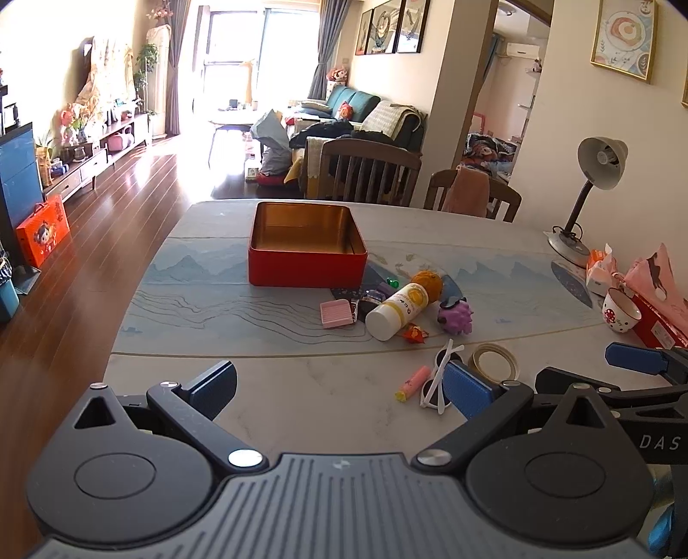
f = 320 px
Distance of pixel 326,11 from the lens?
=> Somewhere near 335.1 centimetres.
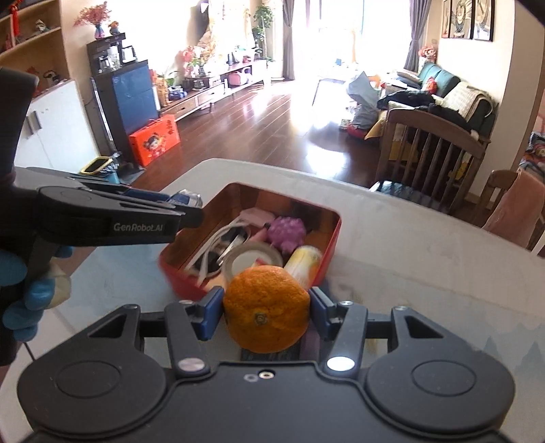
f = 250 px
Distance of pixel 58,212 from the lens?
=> Somewhere near 8.6 centimetres.
